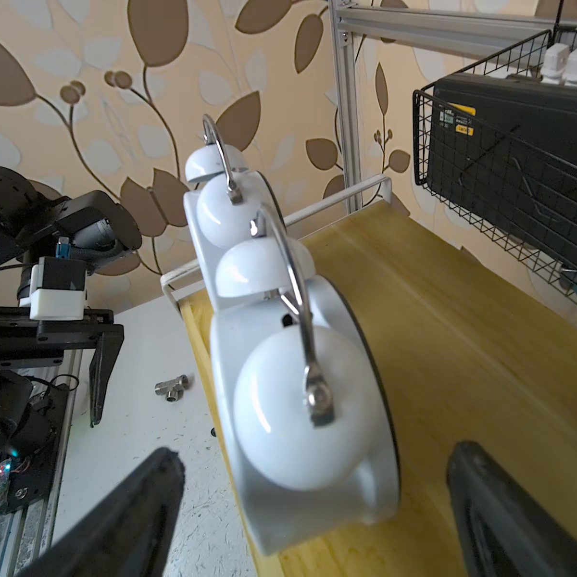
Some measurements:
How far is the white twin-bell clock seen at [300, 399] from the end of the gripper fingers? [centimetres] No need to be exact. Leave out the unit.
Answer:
3
